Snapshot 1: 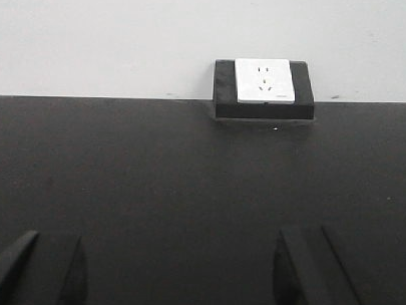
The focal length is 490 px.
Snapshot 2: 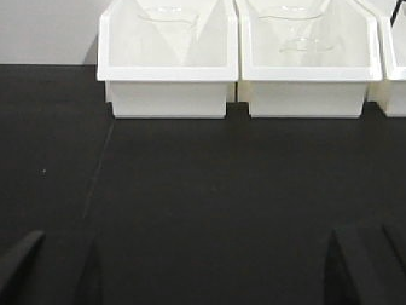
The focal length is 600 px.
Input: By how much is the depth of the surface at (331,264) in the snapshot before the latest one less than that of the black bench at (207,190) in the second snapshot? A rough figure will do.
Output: 419 mm.
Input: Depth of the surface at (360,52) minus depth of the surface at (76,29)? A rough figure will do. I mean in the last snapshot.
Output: -184 mm.
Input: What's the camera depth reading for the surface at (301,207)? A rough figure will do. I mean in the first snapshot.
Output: 503 mm.
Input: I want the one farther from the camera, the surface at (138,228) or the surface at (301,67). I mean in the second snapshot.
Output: The surface at (301,67).
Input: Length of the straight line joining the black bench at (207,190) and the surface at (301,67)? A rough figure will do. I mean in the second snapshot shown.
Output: 196 mm.
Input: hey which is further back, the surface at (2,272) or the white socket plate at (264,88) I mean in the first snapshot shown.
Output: The white socket plate at (264,88).
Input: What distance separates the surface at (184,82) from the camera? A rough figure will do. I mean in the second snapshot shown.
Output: 642 mm.
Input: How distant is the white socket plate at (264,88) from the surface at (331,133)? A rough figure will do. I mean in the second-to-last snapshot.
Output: 120 mm.
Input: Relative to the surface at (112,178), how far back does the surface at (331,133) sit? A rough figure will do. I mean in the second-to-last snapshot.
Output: 144 mm.
